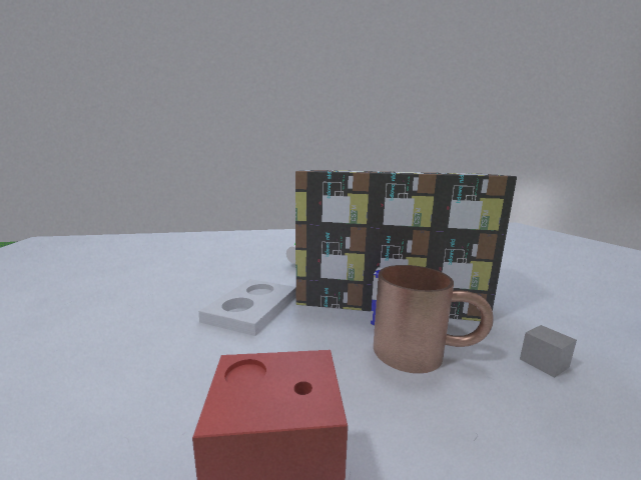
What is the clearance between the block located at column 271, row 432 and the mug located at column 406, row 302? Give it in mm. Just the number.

98

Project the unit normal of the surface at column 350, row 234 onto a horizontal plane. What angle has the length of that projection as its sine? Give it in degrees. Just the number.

90

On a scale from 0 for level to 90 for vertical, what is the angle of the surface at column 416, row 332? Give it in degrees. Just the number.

90

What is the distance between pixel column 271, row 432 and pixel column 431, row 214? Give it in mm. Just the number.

272

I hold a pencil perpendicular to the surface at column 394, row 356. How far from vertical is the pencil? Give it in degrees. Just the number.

90

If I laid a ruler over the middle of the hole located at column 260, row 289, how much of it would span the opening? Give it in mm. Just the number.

36

